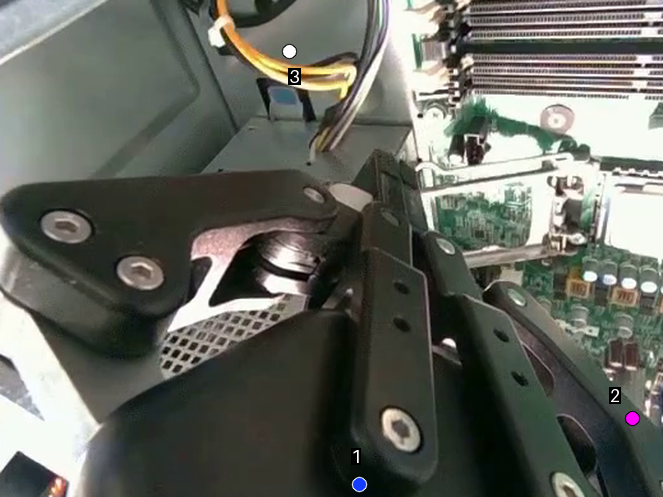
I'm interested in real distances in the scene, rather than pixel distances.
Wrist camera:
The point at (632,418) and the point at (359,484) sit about 6.3cm from each other.
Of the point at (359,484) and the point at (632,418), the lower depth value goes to the point at (359,484).
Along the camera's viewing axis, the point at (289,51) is 21.6cm out.
